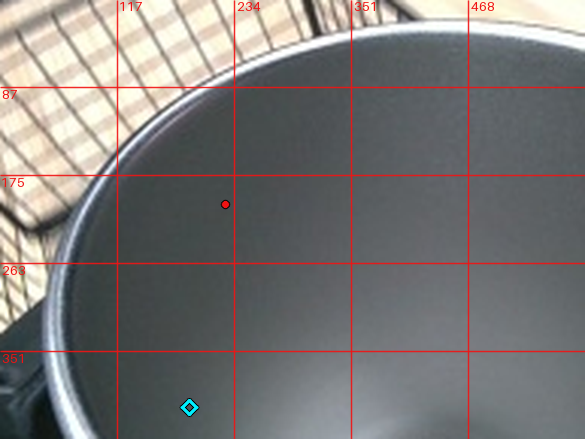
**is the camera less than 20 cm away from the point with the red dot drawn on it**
Yes.

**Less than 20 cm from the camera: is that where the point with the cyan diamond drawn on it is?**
Yes.

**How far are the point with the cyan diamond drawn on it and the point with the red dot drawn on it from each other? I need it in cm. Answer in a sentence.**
As the crow flies, the point with the cyan diamond drawn on it to the point with the red dot drawn on it is 2.9 cm.

